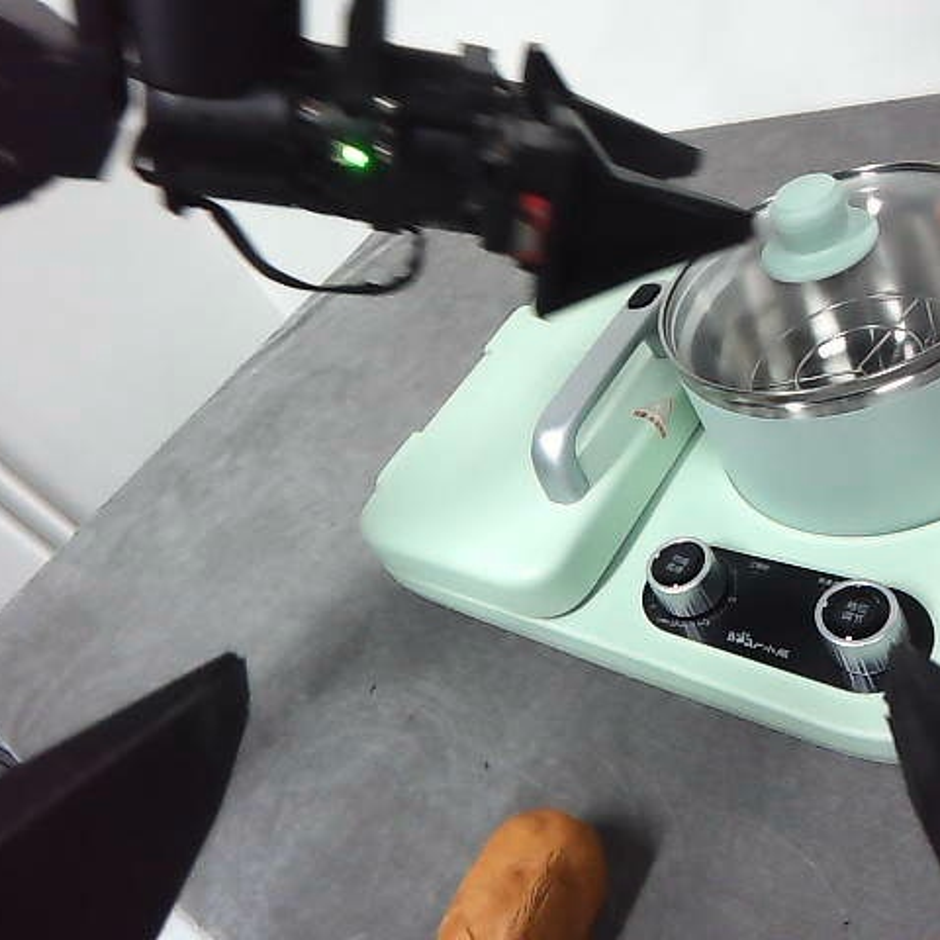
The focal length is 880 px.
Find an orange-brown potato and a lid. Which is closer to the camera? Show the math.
Orange-brown potato: pixel (535, 886), depth ≈ 36.4 cm
Lid: pixel (884, 273), depth ≈ 40.9 cm
Comparison: 36.4 < 40.9
Closer to the camera: orange-brown potato
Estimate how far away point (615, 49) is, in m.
0.88
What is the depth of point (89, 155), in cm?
29.8
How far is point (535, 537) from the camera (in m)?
0.45
